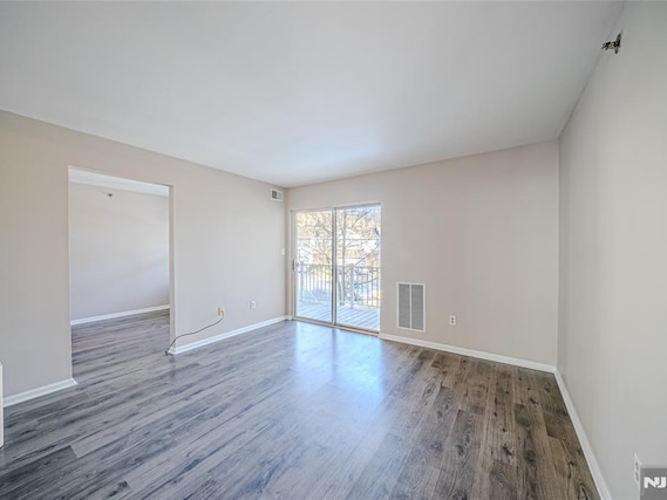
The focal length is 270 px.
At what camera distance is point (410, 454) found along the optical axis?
5.53 ft

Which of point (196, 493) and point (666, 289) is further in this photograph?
point (196, 493)

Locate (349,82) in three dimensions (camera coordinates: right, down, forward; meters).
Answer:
(0.12, -1.14, 1.80)

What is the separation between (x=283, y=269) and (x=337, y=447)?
3.48 meters

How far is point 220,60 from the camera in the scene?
162 cm

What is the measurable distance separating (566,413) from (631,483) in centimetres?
115

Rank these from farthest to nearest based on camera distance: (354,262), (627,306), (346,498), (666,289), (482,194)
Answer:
(354,262) → (482,194) → (346,498) → (627,306) → (666,289)

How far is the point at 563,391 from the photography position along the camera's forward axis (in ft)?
7.58

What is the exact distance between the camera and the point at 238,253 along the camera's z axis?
4.19 meters

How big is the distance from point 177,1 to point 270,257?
3.72 m

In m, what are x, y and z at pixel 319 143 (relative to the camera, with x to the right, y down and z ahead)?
(-0.15, -1.15, 2.88)

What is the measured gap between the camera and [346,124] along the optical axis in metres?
2.43

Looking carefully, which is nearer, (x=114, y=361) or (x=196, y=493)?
(x=196, y=493)

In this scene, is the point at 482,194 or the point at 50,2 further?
the point at 482,194

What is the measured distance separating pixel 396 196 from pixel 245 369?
2932mm

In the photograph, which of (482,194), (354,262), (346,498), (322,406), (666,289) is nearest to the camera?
(666,289)

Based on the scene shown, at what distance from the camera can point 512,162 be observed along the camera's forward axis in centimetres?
295

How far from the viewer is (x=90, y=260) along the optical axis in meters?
4.90

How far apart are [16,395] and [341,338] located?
10.6ft

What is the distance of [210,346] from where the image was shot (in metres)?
3.67

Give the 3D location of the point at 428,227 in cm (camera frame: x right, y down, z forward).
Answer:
(128, -30, 353)

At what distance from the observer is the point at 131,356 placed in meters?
3.31

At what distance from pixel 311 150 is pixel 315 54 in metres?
1.55
